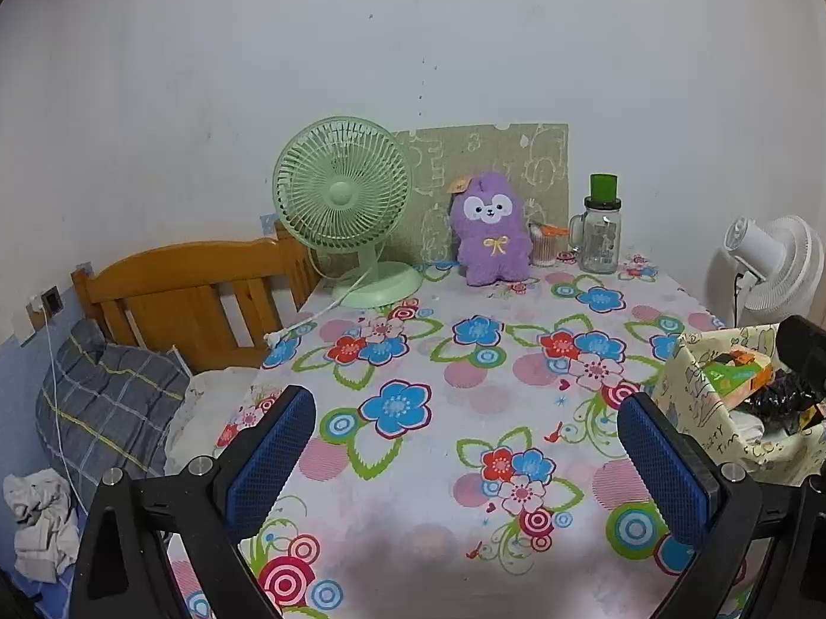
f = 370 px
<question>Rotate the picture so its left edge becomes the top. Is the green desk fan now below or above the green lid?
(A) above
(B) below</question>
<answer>A</answer>
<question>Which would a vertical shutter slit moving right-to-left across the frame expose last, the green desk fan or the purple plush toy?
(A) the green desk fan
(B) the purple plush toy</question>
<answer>A</answer>
